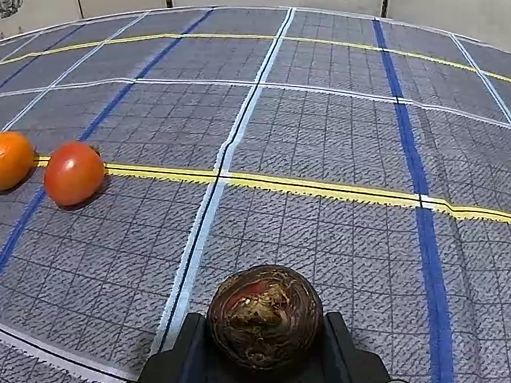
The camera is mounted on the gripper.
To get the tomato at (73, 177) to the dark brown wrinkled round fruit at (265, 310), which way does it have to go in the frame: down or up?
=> down
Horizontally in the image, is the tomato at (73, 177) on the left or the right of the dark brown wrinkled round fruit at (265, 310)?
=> left
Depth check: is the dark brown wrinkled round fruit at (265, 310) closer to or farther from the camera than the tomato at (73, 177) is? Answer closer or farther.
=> closer
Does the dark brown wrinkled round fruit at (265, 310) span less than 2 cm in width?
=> nope
